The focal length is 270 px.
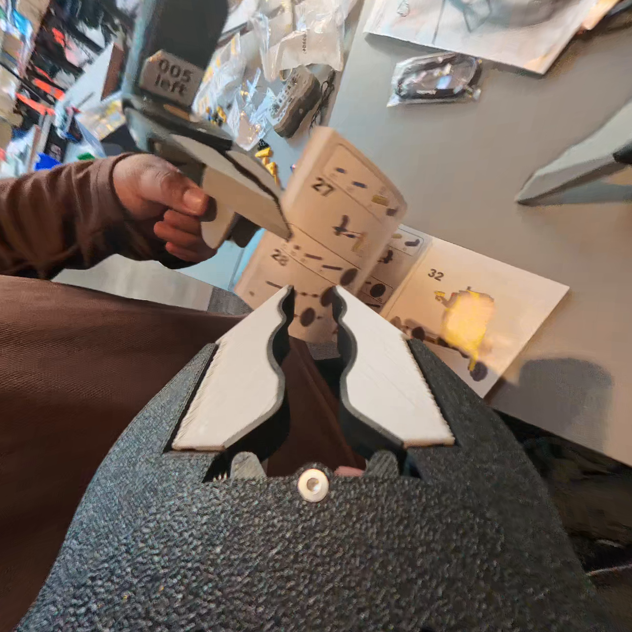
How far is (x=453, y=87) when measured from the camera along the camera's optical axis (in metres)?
0.240

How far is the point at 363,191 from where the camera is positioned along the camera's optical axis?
16.5 centimetres

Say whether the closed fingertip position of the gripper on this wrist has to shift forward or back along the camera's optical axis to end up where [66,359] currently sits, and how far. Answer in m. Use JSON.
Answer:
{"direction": "forward", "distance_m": 0.027}

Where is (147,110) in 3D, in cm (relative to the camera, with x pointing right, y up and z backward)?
(-11.1, 13.5, -17.4)

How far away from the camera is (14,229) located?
0.255 m

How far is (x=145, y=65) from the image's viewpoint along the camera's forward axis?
0.184m

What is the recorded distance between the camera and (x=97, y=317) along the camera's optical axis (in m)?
0.213

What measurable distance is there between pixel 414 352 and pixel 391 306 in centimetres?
16.9

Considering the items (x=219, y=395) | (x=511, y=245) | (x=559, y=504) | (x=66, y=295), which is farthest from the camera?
(x=559, y=504)

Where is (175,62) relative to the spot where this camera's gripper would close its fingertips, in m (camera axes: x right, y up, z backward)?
(-0.100, 0.167, -0.036)

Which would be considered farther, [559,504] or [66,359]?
[559,504]

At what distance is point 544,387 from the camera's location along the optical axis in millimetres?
186

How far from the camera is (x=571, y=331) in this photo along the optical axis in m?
0.181

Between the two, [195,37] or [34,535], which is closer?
[34,535]

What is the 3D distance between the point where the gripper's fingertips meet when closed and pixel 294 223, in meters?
0.048

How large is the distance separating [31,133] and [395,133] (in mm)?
4023

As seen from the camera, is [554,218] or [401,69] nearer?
[554,218]

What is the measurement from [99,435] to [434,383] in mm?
206

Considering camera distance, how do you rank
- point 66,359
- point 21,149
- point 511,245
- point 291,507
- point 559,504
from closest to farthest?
1. point 291,507
2. point 66,359
3. point 511,245
4. point 559,504
5. point 21,149

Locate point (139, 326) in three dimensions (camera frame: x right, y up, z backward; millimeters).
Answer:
(-152, -9, -229)

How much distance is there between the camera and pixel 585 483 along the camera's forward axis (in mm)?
342

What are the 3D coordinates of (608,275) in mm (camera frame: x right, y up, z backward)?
(192, 27, -174)

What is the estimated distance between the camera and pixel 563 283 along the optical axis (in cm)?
18.7

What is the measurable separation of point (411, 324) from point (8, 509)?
0.909ft

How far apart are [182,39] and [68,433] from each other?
26.8 centimetres

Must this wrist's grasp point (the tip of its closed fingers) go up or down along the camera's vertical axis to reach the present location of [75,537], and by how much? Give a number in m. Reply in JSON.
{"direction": "down", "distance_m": 0.054}

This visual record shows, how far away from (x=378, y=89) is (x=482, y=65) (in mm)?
104
